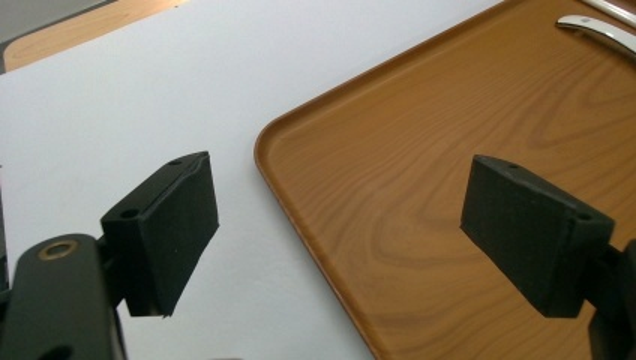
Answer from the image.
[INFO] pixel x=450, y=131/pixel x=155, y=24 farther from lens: pixel x=155, y=24
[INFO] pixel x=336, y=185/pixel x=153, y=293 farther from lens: pixel x=336, y=185
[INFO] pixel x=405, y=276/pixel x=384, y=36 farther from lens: pixel x=384, y=36
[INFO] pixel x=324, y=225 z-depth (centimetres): 22.3
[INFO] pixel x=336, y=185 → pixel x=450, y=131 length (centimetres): 9.9
